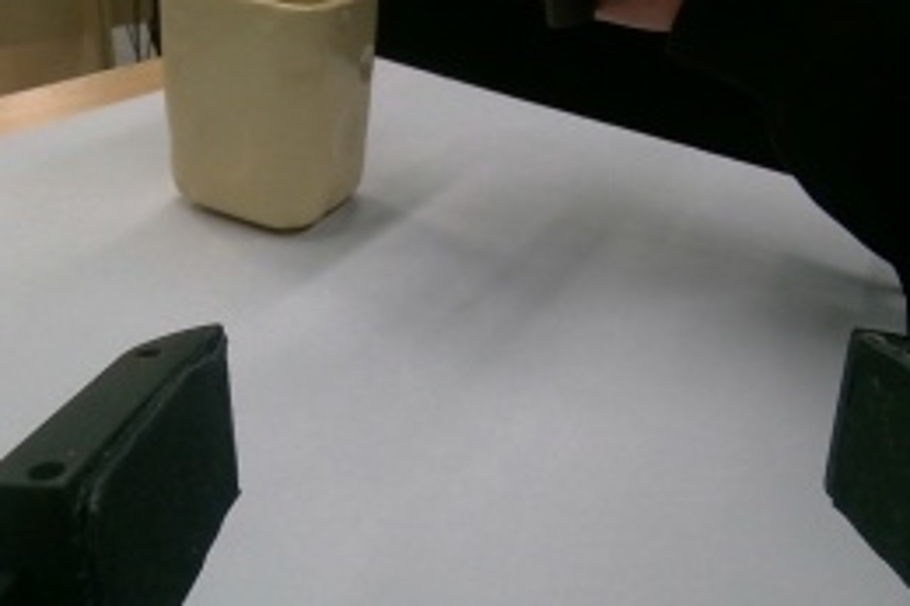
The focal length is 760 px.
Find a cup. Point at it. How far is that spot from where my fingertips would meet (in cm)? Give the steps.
Where the fingertips would meet: pixel (522, 374), depth ≈ 11.2 cm
Cup: pixel (267, 36), depth ≈ 32.8 cm
Forward = object depth − fingertip depth = 32.8 − 11.2 = 21.6 cm
Right of the fingertips ≈ -9.1 cm
Down from the fingertips ≈ -14.3 cm
Straight-line distance = √(forward² + right² + down²) = √(21.6² + (-9.1)² + (-14.3)²) = 27.5 cm
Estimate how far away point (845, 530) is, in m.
0.28
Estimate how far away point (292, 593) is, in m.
0.22
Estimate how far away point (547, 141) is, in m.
0.55
